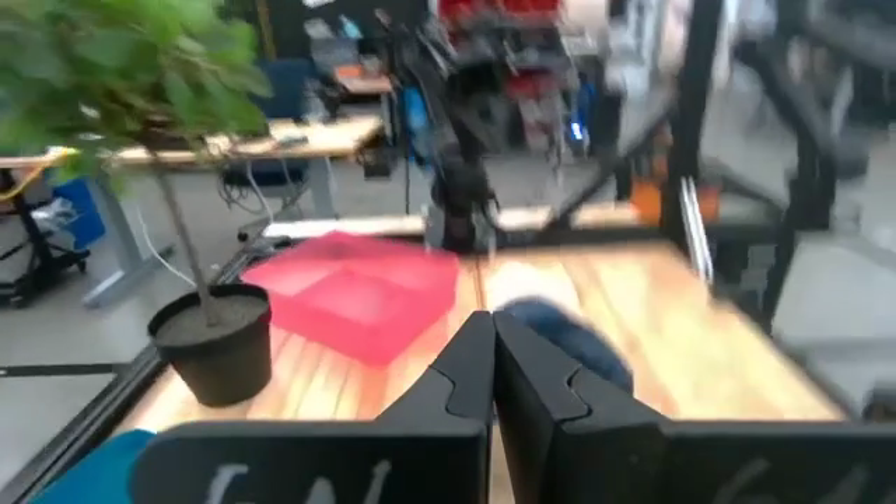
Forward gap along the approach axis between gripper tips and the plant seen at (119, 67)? 24.5 centimeters from the fingertips.
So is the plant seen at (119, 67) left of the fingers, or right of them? My answer: left.
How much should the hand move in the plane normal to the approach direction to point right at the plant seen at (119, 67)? It's 24.5 centimeters left and 7.3 centimeters up in the gripper's frame.
